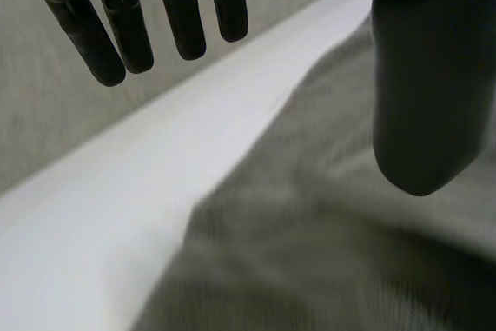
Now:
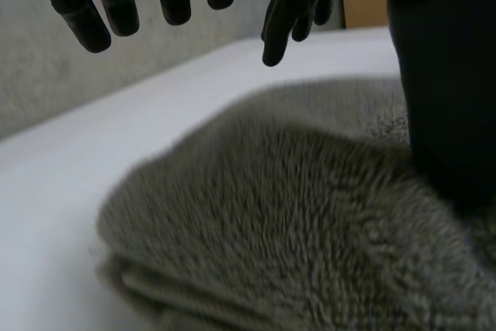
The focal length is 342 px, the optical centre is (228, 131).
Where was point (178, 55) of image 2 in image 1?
[280, 13]
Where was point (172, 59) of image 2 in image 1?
[275, 18]
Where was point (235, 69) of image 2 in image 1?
[335, 17]
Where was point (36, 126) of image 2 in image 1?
[189, 79]
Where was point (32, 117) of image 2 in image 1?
[186, 73]
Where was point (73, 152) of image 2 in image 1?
[232, 87]
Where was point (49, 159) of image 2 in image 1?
[218, 93]
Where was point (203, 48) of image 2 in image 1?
[299, 5]
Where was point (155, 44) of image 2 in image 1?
[262, 7]
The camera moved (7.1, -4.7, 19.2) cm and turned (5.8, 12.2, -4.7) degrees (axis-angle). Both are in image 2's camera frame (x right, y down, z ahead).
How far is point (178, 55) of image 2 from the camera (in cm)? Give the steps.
Match in image 1: (280, 13)
Lens distortion: small
With the camera's turn undone = (280, 13) rotated by (-5.8, -12.2, 4.7) degrees = (214, 53)
Shift in x = 214 - 178 = 36 px
Pixels from centre = 214 - 228 = -14 px
Depth = (focal length * move right - pixels from centre * move ahead) / shift = (342 * 7.1 - (-14) * 19.2) / 36 = (2428.2 - (-268.8)) / 36 = 2697 / 36 = 74.9 cm
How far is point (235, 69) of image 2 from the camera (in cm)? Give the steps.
Match in image 1: (335, 17)
Lens distortion: small
With the camera's turn undone = (335, 17) rotated by (-5.8, -12.2, 4.7) degrees = (264, 64)
Shift in x = 264 - 235 = 29 px
Pixels from centre = 264 - 228 = 36 px
Depth = (focal length * move right - pixels from centre * move ahead) / shift = (342 * 7.1 - 36 * 19.2) / 29 = (2428.2 - 691.2) / 29 = 1737 / 29 = 59.9 cm
